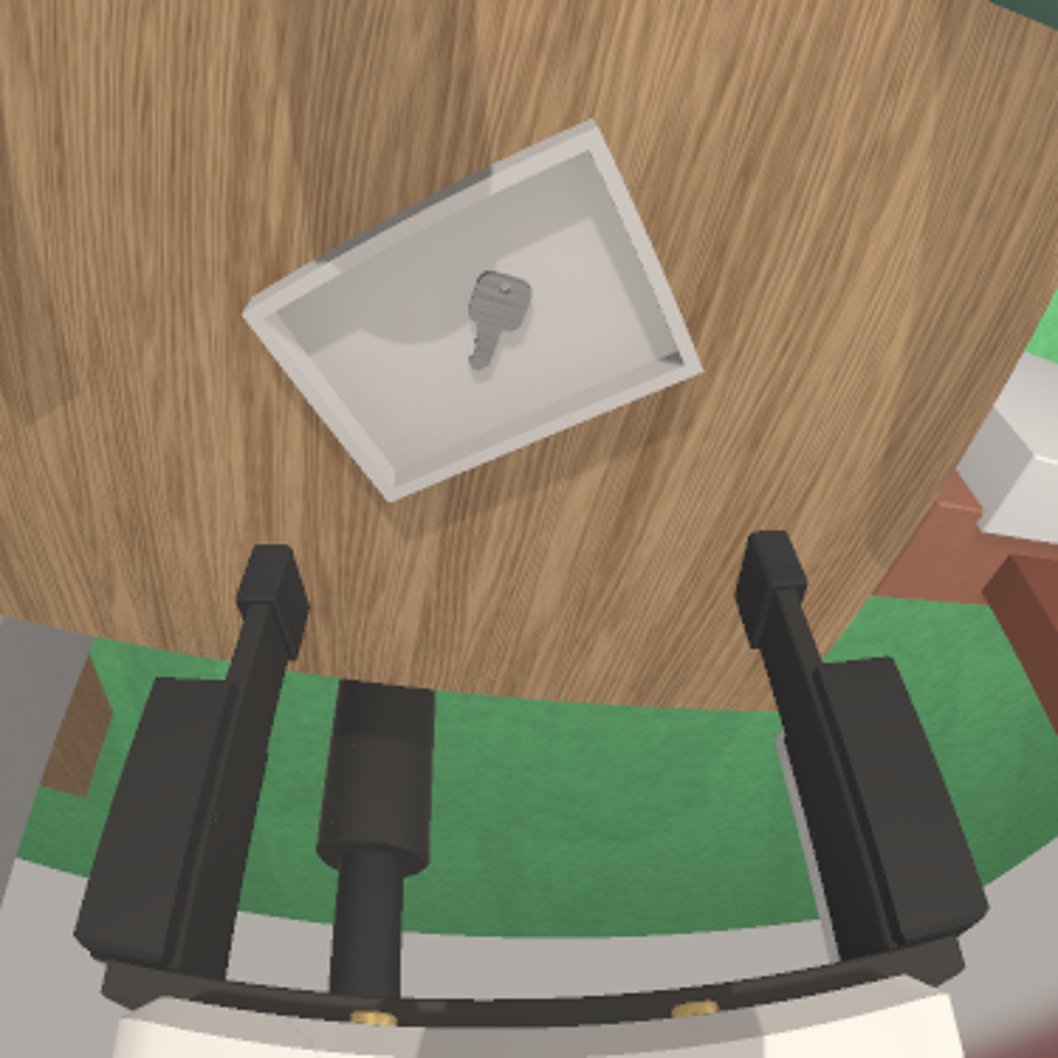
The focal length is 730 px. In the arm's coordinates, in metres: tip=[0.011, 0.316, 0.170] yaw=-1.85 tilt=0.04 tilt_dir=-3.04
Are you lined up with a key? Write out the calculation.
Key: at (495, 311)
Spot straight below the gripper: (508, 299)
Error right in the image ≈ -0.005 m
Error up in the image ≈ -0.005 m
Image right, in the arm's axes = (cos(yaw), sin(yaw)) = (cos(-1.85), sin(-1.85)) = (-0.276, -0.961)
Image up, in the arm's axes = (-sin(yaw), cos(yaw)) = (0.961, -0.276)
Move = error right × image right + error up × image up = -0.005 × (-0.276, -0.961) + (-0.005) × (0.961, -0.276) = (-0.003, 0.006) m
Target = tip + move = (0.011, 0.316) + (-0.003, 0.006) = (0.008, 0.322) m
Length of the move = √((-0.003)² + 0.006²) = 0.007 m
Lined up (within 0.02 m)? 0.007 < 0.02, so yes
